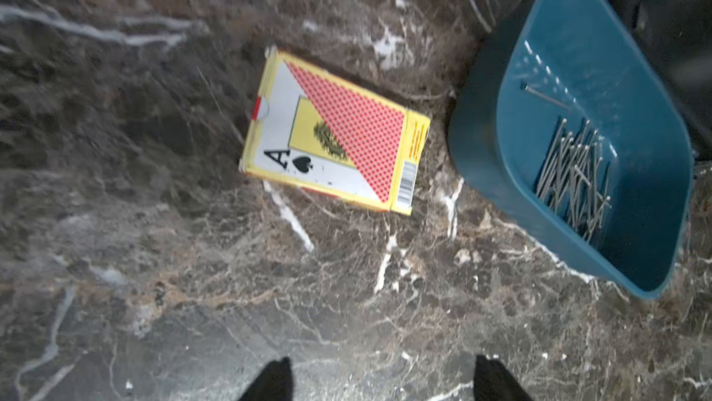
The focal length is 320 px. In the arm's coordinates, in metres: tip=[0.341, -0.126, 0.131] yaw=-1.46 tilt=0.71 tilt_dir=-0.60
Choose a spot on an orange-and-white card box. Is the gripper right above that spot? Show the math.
Orange-and-white card box: at (334, 139)
Going straight down, the gripper lands at: (293, 289)
Error right in the image ~ 0.018 m
Error up in the image ~ 0.084 m
Image right, in the arm's axes = (cos(yaw), sin(yaw)) = (cos(-1.46), sin(-1.46)) = (0.111, -0.994)
Image up, in the arm's axes = (-sin(yaw), cos(yaw)) = (0.994, 0.111)
Move = error right * image right + error up * image up = 0.018 * (0.111, -0.994) + 0.084 * (0.994, 0.111) = (0.085, -0.009) m
Target = tip + move = (0.341, -0.126) + (0.085, -0.009) = (0.426, -0.135) m
Length of the move = sqrt(0.085**2 + (-0.009)**2) = 0.085 m
Lined up (within 0.02 m)? 0.085 >= 0.02, so no
